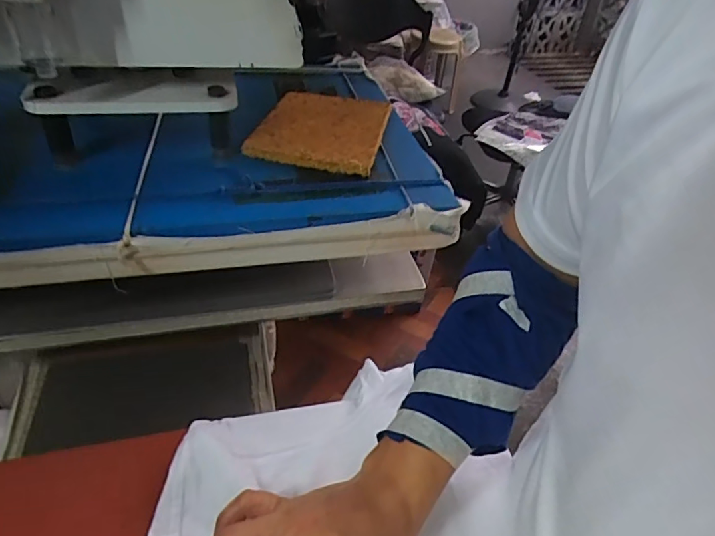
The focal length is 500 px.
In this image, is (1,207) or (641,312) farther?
(1,207)

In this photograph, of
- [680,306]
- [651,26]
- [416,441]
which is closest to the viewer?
[680,306]

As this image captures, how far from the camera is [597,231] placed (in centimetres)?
24.0

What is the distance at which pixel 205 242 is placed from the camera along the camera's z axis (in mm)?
447

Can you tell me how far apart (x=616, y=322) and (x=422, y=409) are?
0.584 feet

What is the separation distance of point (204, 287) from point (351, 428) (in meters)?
0.225

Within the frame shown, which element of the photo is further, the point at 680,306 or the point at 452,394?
the point at 452,394

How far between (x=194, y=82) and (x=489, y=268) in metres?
0.339

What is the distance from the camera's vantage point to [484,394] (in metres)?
0.349

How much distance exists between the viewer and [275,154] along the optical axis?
53.2cm

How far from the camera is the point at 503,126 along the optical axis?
203.6 centimetres

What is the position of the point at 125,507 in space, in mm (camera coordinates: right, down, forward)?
(-175, 180, 376)

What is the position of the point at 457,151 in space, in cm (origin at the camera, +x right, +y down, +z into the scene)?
(29.3, -33.8, 144.5)

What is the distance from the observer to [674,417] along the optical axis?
0.192 m

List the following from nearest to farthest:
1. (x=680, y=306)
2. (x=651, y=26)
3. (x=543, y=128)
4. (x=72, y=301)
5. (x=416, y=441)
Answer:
(x=680, y=306) → (x=651, y=26) → (x=416, y=441) → (x=72, y=301) → (x=543, y=128)

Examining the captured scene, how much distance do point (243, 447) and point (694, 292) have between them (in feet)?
1.093

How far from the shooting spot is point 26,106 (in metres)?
0.447

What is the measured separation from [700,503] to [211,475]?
0.314 m

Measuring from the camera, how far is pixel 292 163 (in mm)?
528

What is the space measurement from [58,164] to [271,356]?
1.165 m

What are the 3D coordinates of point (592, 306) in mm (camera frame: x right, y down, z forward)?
(115, 19, 241)

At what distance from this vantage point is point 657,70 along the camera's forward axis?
0.659ft

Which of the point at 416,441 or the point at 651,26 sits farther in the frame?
the point at 416,441
